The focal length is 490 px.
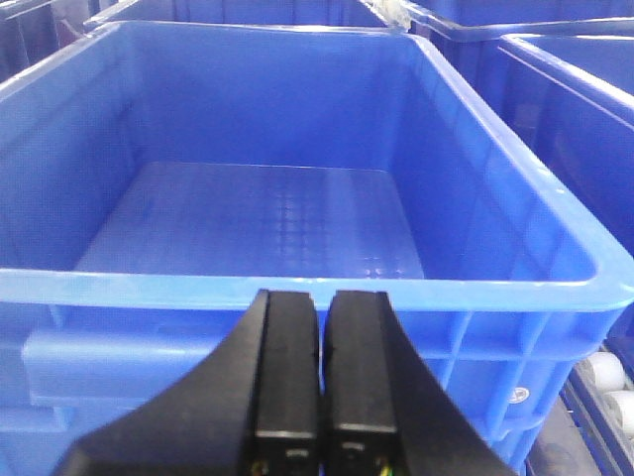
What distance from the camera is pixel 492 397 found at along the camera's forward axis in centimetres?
20.4

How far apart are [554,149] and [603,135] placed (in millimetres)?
80

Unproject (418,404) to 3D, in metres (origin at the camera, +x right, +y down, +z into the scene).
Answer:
(0.018, 0.030, 0.078)

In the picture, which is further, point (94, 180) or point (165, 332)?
point (94, 180)

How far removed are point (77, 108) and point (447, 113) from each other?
0.29 meters

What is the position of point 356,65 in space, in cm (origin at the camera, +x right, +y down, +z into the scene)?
(5.3, -15.8, 52.1)

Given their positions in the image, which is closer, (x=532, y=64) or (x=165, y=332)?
(x=165, y=332)

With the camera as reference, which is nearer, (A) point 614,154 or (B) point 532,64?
(A) point 614,154

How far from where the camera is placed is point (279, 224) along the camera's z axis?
0.48 metres

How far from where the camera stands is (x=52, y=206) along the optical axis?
0.37 m

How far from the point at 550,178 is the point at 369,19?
54.9 centimetres

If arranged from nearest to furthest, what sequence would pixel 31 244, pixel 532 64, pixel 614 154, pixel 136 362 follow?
pixel 136 362
pixel 31 244
pixel 614 154
pixel 532 64

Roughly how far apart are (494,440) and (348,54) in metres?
0.40

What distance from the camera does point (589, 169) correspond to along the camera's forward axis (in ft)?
1.34

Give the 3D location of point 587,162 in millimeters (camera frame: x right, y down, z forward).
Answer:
(235, -44, 411)

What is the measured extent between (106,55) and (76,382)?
36.6cm

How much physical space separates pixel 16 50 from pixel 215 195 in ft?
1.34

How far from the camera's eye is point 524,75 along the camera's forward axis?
1.709 ft

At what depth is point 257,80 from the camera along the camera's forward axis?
533 mm

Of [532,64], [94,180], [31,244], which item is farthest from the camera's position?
[532,64]

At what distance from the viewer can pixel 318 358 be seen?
3.68 inches

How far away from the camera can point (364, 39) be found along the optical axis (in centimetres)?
50.7

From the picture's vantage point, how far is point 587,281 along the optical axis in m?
0.18
